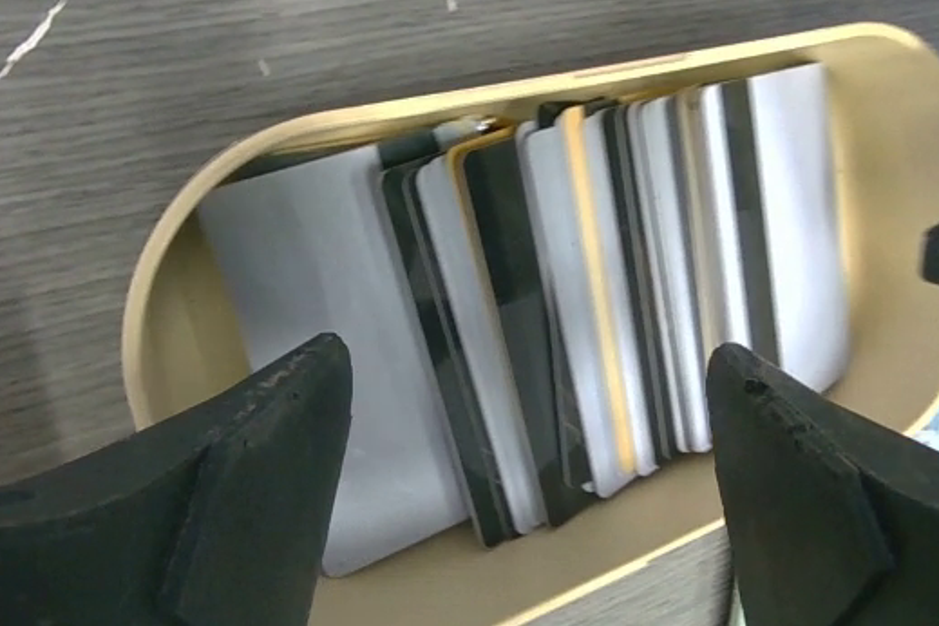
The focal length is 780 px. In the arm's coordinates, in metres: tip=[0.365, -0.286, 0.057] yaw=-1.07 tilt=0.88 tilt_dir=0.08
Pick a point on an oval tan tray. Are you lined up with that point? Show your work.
Oval tan tray: at (445, 596)
Going straight down, the gripper lands at: (494, 341)
Error right in the picture ≈ -0.013 m
Error up in the picture ≈ -0.051 m
Picture right, in the arm's axes = (cos(yaw), sin(yaw)) = (cos(-1.07), sin(-1.07)) = (0.480, -0.877)
Picture up, in the arm's axes = (-sin(yaw), cos(yaw)) = (0.877, 0.480)
Move = error right · picture right + error up · picture up = -0.013 · (0.480, -0.877) + (-0.051) · (0.877, 0.480) = (-0.051, -0.013) m
New position = tip + move = (0.365, -0.286) + (-0.051, -0.013) = (0.314, -0.299) m
Distance to move = √((-0.051)² + (-0.013)²) = 0.053 m
Lined up (within 0.02 m)? 0.053 ≥ 0.02, so no
